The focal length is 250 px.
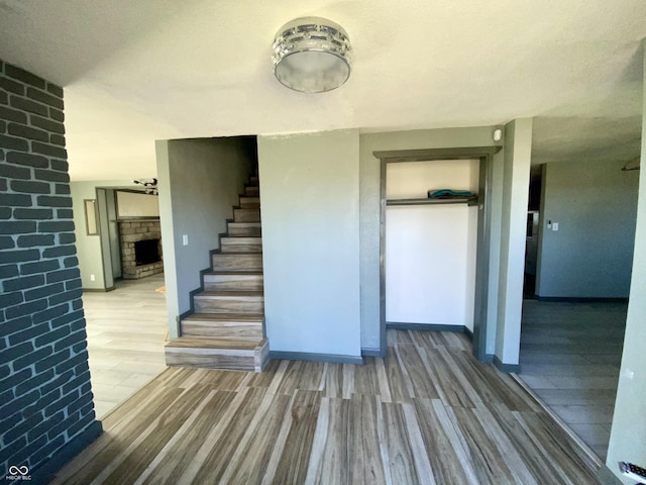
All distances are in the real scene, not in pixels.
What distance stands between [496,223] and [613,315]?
3004 mm

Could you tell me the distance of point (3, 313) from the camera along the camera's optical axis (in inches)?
48.7

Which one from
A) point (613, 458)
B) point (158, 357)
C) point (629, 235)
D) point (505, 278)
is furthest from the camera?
point (629, 235)

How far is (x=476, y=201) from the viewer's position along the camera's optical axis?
8.77 feet

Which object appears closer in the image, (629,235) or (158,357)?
(158,357)

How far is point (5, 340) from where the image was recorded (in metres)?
1.24

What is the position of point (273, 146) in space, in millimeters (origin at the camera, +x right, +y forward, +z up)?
(-472, 2398, 911)

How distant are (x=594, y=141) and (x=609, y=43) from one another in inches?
96.1

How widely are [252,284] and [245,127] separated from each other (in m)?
1.69

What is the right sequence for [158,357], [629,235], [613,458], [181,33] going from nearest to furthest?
[181,33] < [613,458] < [158,357] < [629,235]

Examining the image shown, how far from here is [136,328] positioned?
351cm

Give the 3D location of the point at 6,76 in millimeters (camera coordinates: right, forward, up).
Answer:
(-1591, 1276, 835)

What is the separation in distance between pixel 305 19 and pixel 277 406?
2.36 meters

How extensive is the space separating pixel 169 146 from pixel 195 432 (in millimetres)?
2512

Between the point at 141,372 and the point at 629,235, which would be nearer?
the point at 141,372

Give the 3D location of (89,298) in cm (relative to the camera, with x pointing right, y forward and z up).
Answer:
(-457, 497, -110)

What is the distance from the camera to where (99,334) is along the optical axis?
3324mm

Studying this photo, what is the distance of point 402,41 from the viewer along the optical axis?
1.16 m

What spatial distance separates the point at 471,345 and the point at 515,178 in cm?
180

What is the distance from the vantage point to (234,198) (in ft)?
12.6

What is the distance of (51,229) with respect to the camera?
57.0 inches

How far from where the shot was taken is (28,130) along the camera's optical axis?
4.48 feet

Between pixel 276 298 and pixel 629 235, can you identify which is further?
pixel 629 235
